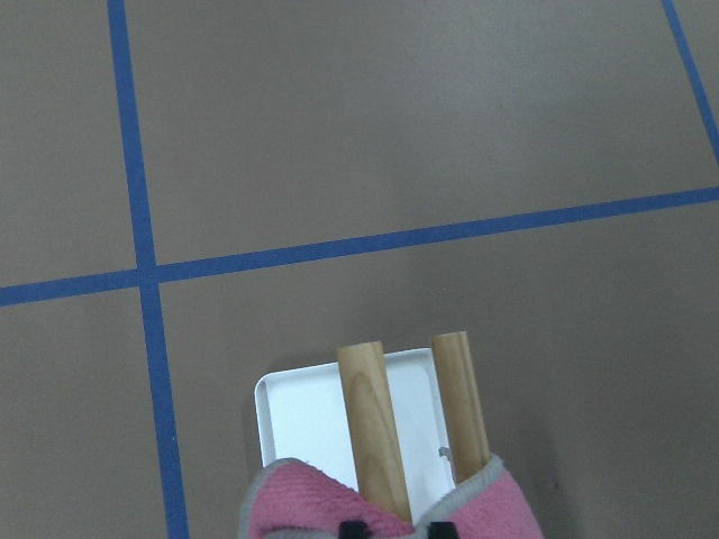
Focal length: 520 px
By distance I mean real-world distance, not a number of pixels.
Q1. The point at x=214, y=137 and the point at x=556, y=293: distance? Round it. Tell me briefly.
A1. Just about 23 cm.

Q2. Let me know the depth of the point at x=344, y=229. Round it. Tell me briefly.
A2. Estimated at 31 cm.

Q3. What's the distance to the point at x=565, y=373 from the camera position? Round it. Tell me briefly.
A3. About 32 cm.

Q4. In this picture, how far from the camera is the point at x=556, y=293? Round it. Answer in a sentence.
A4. Its depth is about 33 cm.

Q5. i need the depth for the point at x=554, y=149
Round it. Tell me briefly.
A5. About 35 cm from the camera.

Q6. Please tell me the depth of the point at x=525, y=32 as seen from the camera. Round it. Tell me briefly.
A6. About 37 cm.

